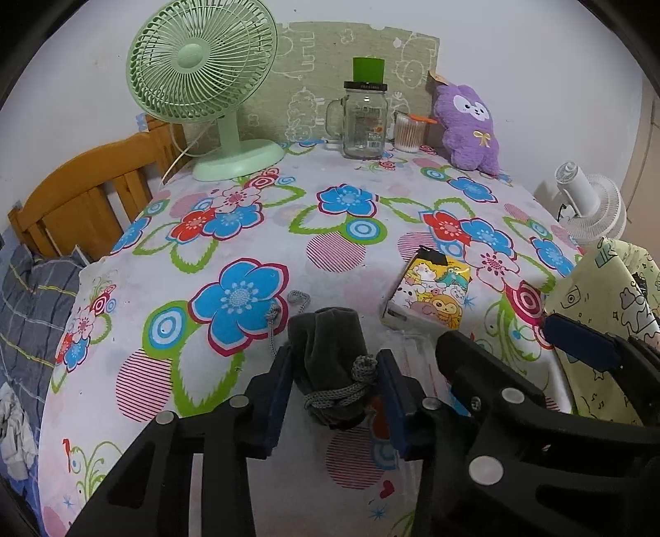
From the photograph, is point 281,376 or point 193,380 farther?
point 193,380

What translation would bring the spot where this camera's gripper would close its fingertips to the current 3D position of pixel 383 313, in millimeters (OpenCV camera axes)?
(37, -17, 51)

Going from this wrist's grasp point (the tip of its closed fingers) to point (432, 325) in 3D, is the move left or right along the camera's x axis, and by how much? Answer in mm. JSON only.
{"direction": "right", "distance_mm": 63}

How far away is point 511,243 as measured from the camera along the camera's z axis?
248mm

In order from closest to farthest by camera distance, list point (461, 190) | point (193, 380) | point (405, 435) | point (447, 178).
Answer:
1. point (405, 435)
2. point (193, 380)
3. point (461, 190)
4. point (447, 178)

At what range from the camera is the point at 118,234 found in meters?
0.539

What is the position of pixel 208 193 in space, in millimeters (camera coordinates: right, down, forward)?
(-178, -137, 317)

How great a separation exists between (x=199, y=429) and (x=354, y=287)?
154mm

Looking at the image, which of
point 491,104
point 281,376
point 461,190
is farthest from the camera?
point 491,104

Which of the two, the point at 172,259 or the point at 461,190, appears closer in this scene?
the point at 172,259

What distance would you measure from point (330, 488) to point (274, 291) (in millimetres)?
145

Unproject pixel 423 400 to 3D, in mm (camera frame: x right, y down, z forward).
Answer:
(30, 37, 76)

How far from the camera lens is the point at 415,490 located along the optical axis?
0.329 ft

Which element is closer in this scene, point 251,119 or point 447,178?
point 447,178

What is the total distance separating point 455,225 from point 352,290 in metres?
0.160

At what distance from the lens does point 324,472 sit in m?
0.110

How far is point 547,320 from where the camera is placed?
0.520 ft

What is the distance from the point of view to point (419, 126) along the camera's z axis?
1.301 ft

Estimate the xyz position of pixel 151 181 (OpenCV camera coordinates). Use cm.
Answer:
(-45.1, -26.6, 47.0)

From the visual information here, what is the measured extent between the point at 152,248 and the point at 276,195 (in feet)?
0.552

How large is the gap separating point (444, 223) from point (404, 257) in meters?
0.089

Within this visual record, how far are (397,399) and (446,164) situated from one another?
47.2 centimetres

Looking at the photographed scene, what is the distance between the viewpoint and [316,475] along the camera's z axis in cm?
10.9

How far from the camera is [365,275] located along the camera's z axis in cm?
20.7

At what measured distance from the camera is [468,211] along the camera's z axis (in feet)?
0.945

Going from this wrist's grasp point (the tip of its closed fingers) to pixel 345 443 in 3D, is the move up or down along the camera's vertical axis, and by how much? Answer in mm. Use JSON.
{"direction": "down", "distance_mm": 51}

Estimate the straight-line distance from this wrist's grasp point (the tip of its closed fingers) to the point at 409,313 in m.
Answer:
0.058
